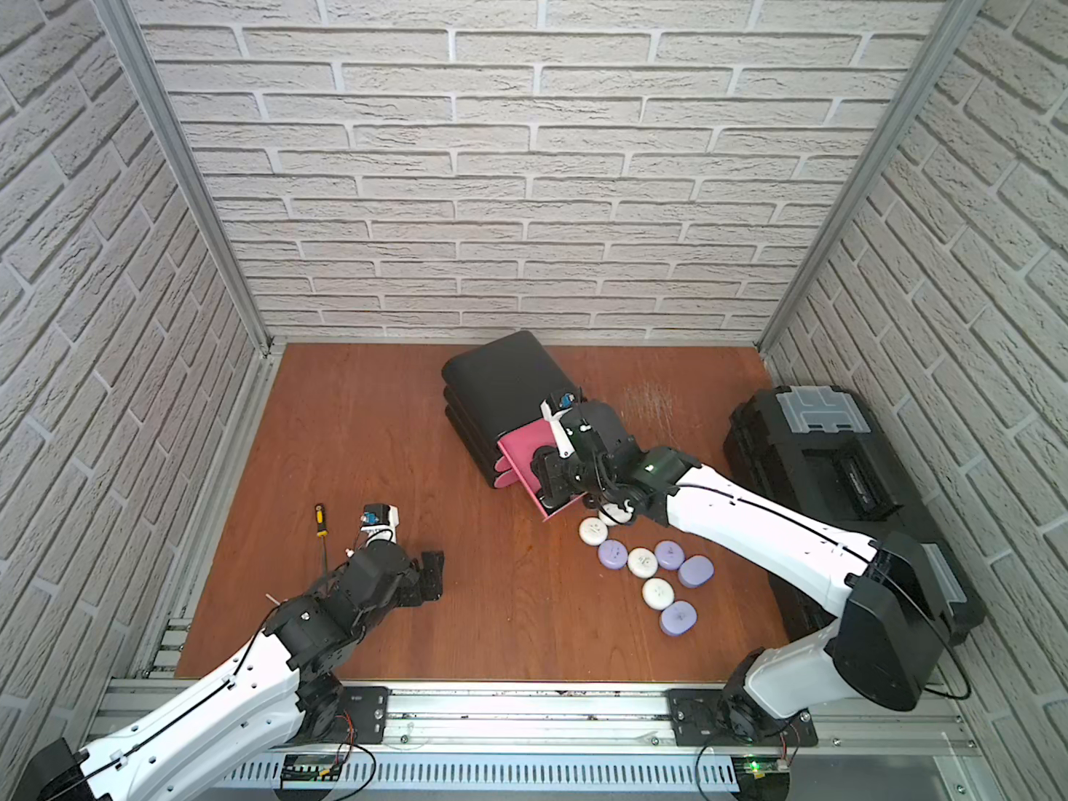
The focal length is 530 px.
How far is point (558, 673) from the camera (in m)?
0.795
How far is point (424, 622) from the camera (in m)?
0.841
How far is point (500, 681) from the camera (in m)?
0.792
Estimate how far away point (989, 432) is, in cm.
70.5
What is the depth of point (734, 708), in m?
0.663
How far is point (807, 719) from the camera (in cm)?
75.4
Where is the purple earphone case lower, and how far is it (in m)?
(678, 617), 0.826 m
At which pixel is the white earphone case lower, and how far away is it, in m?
(657, 593), 0.853 m
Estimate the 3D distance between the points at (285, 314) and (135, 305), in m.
0.404
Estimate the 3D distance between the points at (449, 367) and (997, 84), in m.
0.870
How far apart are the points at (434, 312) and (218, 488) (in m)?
0.579
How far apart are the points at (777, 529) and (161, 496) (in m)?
0.913
